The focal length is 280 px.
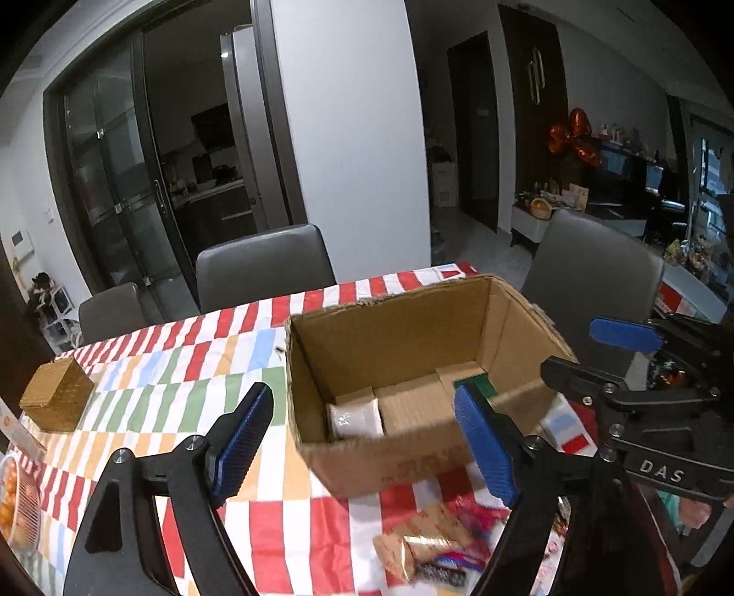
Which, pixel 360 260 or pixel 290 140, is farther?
pixel 360 260

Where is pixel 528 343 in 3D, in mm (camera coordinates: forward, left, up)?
(251, -168, -32)

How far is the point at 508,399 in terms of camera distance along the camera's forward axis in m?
0.17

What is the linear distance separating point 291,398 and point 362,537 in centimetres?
17.4

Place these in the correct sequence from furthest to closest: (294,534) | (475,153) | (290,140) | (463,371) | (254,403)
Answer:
(475,153), (290,140), (463,371), (294,534), (254,403)

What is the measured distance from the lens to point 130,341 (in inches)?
21.69

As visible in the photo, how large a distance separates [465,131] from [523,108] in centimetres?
110.3

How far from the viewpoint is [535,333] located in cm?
23.7

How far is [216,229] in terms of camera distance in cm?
301.0

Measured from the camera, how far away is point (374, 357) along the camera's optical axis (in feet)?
1.08

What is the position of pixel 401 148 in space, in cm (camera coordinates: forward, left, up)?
(112.7, -17.1, 74.8)

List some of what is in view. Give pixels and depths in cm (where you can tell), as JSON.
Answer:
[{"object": "open cardboard box", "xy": [390, 330], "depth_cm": 30.8}, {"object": "small woven brown box", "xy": [58, 401]}, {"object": "table", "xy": [152, 390], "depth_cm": 41.1}]

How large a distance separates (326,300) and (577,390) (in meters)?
0.51

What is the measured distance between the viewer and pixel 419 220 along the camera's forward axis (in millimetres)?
1354

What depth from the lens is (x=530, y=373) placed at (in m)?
0.25

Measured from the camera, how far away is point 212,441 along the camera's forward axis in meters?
0.08

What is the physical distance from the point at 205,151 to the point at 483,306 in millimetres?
3810

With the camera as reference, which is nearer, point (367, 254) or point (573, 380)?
point (573, 380)
